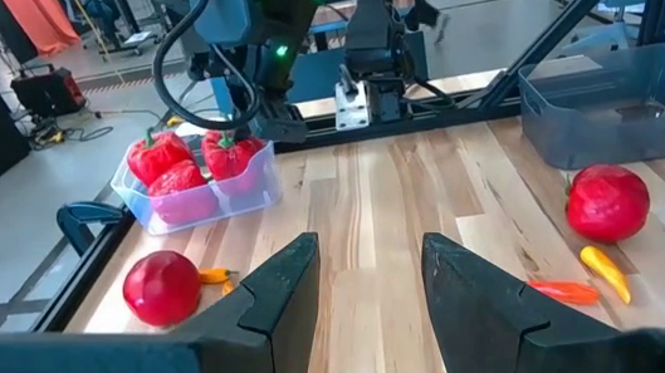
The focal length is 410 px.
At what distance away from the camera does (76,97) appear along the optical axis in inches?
144.85

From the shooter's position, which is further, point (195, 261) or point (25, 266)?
point (25, 266)

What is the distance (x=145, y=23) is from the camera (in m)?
5.52

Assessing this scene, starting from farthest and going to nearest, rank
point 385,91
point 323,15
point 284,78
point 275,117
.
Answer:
point 323,15 → point 385,91 → point 284,78 → point 275,117

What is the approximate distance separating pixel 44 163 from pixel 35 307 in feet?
5.55

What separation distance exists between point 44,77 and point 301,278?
14.225 ft

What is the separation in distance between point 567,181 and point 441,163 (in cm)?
14.5

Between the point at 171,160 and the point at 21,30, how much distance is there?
5.36 metres

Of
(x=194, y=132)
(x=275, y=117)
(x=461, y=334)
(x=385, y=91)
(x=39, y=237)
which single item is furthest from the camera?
(x=39, y=237)

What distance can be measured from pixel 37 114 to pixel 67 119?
0.26m

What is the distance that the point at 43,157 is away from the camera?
10.221 ft

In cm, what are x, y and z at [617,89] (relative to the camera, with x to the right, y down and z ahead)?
(37.9, -12.8, 52.8)

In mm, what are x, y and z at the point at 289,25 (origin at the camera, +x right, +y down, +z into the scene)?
(-38, -145, 366)

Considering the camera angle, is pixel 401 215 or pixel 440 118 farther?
pixel 440 118

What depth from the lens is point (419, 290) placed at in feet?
1.20

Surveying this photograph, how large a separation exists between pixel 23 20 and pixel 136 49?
115.8cm

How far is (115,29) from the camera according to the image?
511.8cm

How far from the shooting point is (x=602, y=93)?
0.53 meters

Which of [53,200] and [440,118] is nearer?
[440,118]

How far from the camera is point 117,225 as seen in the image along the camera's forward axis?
522mm

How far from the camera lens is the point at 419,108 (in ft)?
2.02

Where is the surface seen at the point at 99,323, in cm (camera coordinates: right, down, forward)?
(-23.4, 13.8, 41.1)

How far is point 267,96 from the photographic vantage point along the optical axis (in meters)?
0.40
